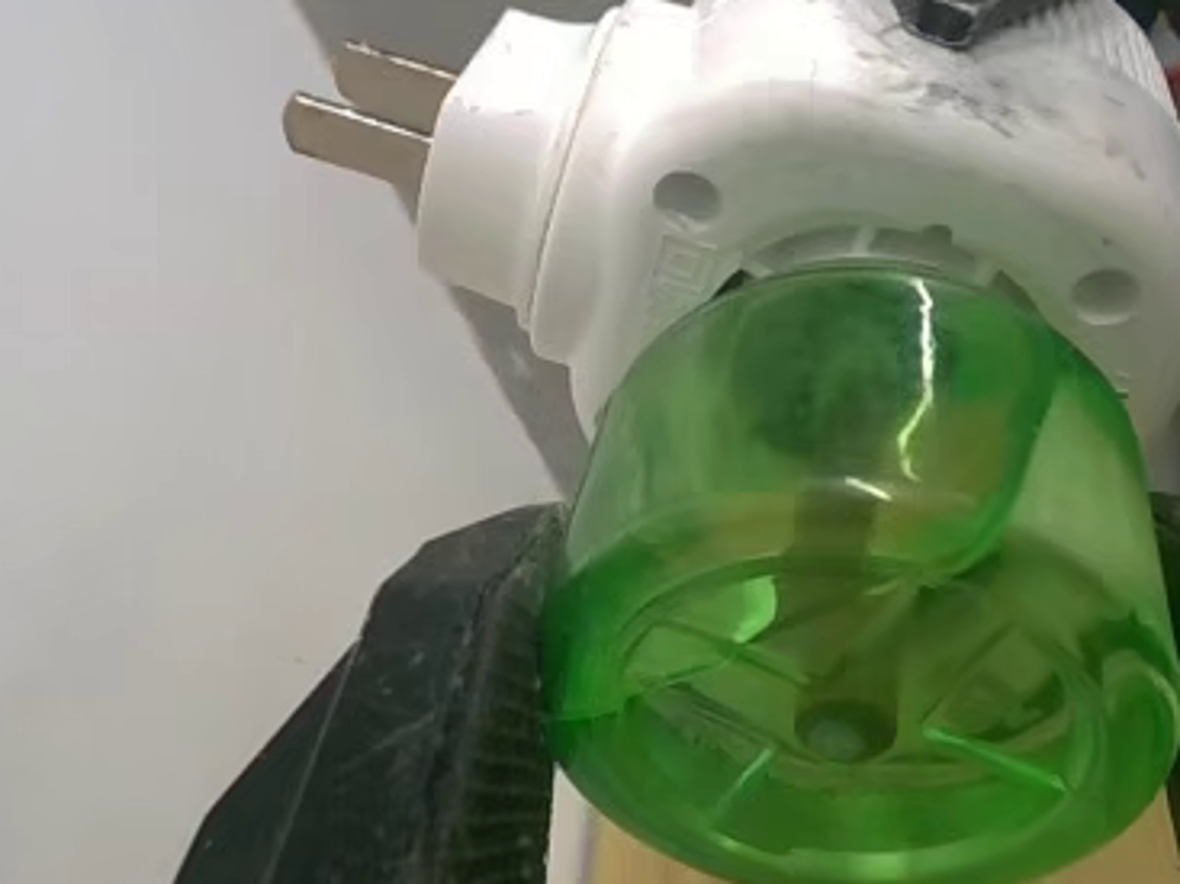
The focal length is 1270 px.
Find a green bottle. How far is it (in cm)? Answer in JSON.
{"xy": [860, 663], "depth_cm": 8.2}
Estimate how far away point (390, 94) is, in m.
0.14
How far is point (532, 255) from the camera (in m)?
0.11
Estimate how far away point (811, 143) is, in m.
0.10
